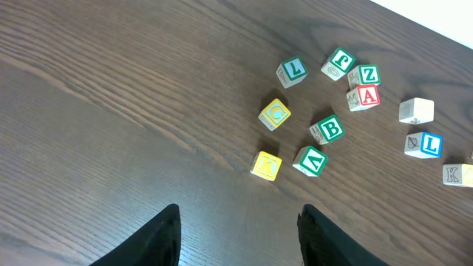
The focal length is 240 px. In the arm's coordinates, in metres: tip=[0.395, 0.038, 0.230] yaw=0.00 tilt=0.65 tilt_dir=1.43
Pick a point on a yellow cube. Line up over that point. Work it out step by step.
Yellow cube: pixel (267, 163)
Where the gripper would land: (218, 190)
Gap right in the image ~ 0.060 m
Gap up in the image ~ 0.035 m
Image right, in the arm's axes = (cos(yaw), sin(yaw)) = (cos(0.00), sin(0.00)) = (1.000, 0.000)
Image up, in the arm's axes = (-sin(yaw), cos(yaw)) = (0.000, 1.000)
Move = gap right * image right + gap up * image up = 0.060 * (1.000, 0.000) + 0.035 * (0.000, 1.000) = (0.060, 0.035) m
Goal = tip + move = (0.395, 0.038) + (0.060, 0.035) = (0.455, 0.073) m
Distance to move = sqrt(0.060**2 + 0.035**2) = 0.069 m
Lined up before moving (within 0.02 m)? 0.069 >= 0.02, so no
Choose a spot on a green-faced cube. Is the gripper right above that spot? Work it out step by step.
Green-faced cube: pixel (335, 67)
Where the gripper would land: (218, 190)
Gap right in the image ~ 0.161 m
Gap up in the image ~ 0.173 m
Image right, in the arm's axes = (cos(yaw), sin(yaw)) = (cos(0.00), sin(0.00)) = (1.000, 0.000)
Image up, in the arm's axes = (-sin(yaw), cos(yaw)) = (0.000, 1.000)
Move = gap right * image right + gap up * image up = 0.161 * (1.000, 0.000) + 0.173 * (0.000, 1.000) = (0.161, 0.173) m
Goal = tip + move = (0.395, 0.038) + (0.161, 0.173) = (0.556, 0.211) m
Distance to move = sqrt(0.161**2 + 0.173**2) = 0.236 m
Lined up (within 0.02 m)? 0.236 >= 0.02, so no
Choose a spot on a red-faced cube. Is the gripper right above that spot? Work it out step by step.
Red-faced cube: pixel (363, 99)
Where the gripper would land: (218, 190)
Gap right in the image ~ 0.198 m
Gap up in the image ~ 0.126 m
Image right, in the arm's axes = (cos(yaw), sin(yaw)) = (cos(0.00), sin(0.00)) = (1.000, 0.000)
Image up, in the arm's axes = (-sin(yaw), cos(yaw)) = (0.000, 1.000)
Move = gap right * image right + gap up * image up = 0.198 * (1.000, 0.000) + 0.126 * (0.000, 1.000) = (0.198, 0.126) m
Goal = tip + move = (0.395, 0.038) + (0.198, 0.126) = (0.593, 0.164) m
Distance to move = sqrt(0.198**2 + 0.126**2) = 0.235 m
Lined up (within 0.02 m)? 0.235 >= 0.02, so no
